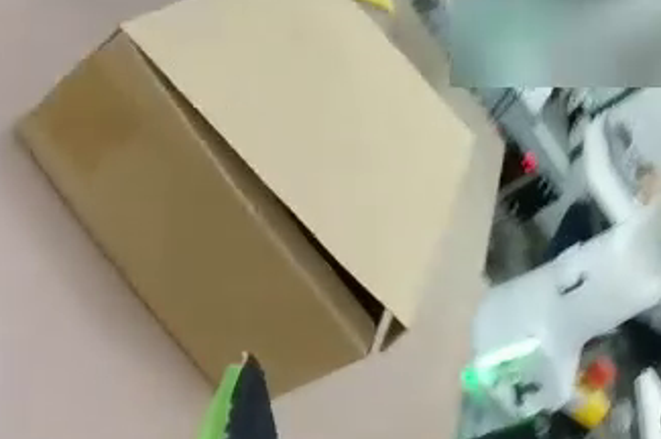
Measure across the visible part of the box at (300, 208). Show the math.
Physical size ≈ 18.2 cm
Endpoints: (137, 18), (401, 326)
Size in pixels = sqrt((401 - 137)^2 + (326 - 18)^2) = 406 px
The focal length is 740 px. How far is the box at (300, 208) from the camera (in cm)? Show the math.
Depth = focal length * physical size / size in pixels = 740 * 18.2 / 406 = 33.2 cm
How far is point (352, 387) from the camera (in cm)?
44.7
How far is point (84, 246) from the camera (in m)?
0.325
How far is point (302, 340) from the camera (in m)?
0.326
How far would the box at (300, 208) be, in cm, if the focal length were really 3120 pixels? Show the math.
Depth = focal length * physical size / size in pixels = 3120 * 18.2 / 406 = 139.9 cm
